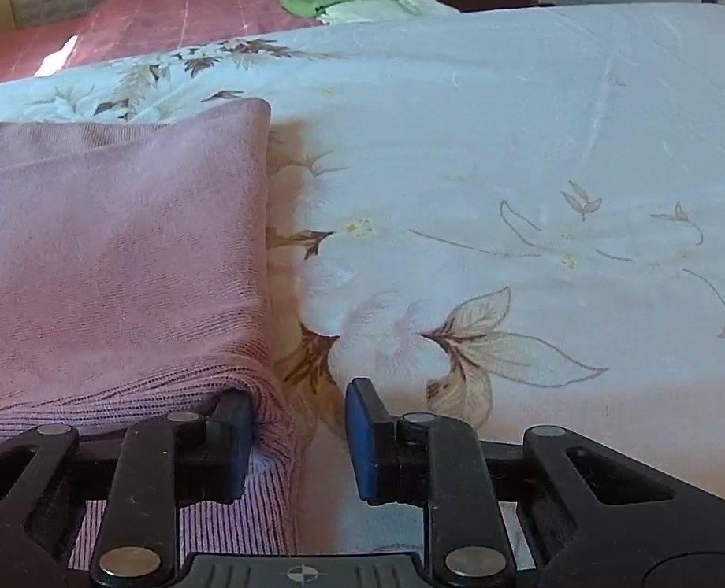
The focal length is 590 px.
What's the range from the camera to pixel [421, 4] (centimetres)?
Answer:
124.0 cm
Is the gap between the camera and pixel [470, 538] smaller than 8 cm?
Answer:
yep
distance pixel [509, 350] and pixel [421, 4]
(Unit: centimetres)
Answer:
126.9 cm
